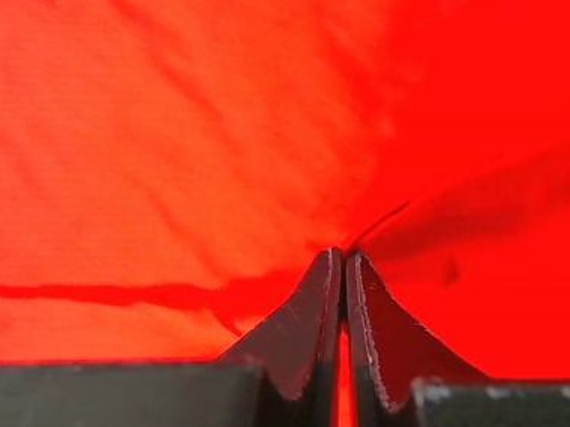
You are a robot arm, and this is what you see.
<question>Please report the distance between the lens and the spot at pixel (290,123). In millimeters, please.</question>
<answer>202 millimeters</answer>
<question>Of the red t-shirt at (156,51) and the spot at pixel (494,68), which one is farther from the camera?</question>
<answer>the red t-shirt at (156,51)</answer>
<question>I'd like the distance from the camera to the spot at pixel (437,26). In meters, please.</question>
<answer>0.162 meters</answer>
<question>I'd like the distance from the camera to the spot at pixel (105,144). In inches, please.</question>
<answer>9.9 inches</answer>
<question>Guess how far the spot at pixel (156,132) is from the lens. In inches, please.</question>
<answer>9.3 inches</answer>
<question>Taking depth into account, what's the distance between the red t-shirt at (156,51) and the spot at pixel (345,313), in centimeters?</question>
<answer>13.8 centimeters</answer>
